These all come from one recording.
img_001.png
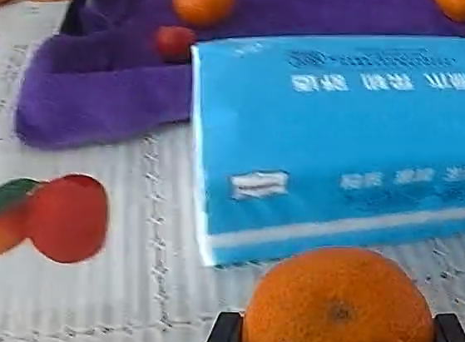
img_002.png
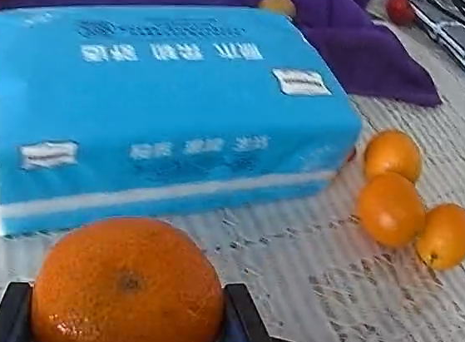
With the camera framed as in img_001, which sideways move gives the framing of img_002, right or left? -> Right.
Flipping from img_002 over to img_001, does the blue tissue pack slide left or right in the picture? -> Right.
